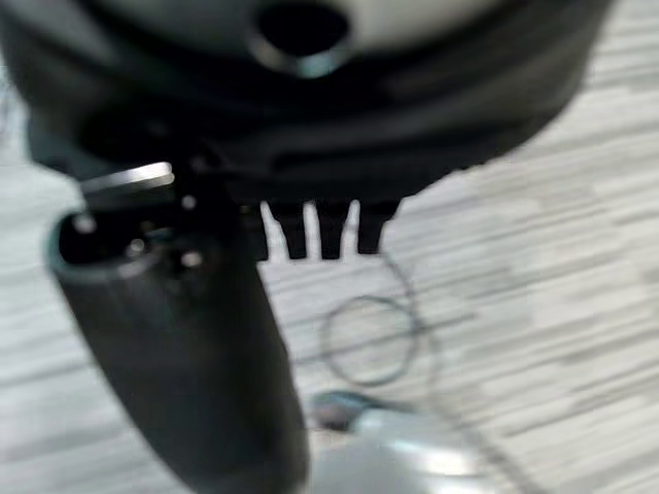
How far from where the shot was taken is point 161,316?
0.199 feet

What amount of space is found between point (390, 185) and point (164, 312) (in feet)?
0.181

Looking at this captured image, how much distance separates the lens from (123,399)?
6.9 cm

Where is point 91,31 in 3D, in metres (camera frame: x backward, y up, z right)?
(-0.040, 0.030, -0.032)

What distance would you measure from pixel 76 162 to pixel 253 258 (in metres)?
0.040

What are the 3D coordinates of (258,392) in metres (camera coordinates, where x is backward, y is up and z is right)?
(-0.079, -0.035, -0.018)

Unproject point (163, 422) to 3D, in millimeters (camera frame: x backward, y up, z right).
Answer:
(-72, -39, -39)

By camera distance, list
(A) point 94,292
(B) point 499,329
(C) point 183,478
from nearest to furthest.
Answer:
(A) point 94,292 < (C) point 183,478 < (B) point 499,329

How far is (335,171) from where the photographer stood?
63 mm

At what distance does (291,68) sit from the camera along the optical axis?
0.044m

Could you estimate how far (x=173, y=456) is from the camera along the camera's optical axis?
0.077 metres

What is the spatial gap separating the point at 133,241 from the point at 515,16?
74 millimetres

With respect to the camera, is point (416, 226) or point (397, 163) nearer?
point (397, 163)

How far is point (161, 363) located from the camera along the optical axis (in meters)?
0.064

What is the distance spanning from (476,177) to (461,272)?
22.0 centimetres

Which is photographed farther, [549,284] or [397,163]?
[549,284]

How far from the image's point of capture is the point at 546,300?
2.175 ft

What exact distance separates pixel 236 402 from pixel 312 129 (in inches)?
2.56

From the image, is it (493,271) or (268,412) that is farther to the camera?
(493,271)

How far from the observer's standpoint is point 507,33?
39 mm

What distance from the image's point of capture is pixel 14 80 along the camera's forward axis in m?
0.047

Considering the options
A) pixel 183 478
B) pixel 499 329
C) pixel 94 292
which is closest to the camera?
pixel 94 292

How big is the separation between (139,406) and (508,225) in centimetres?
75.9
